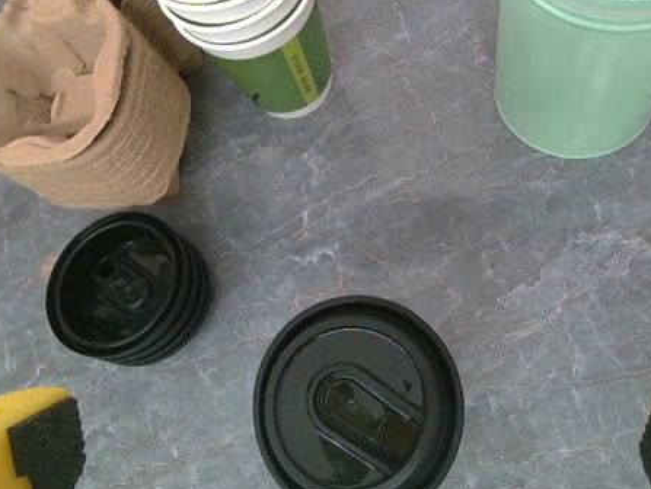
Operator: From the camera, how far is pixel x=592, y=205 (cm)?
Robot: Maybe 35.0 centimeters.
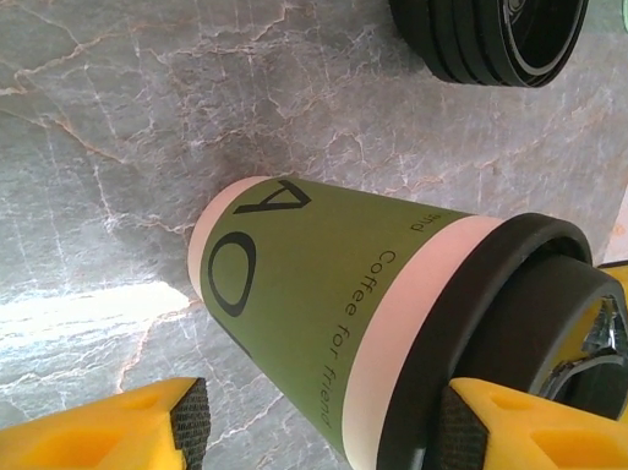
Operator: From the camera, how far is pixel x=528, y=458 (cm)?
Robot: Maybe 6.2 centimeters.
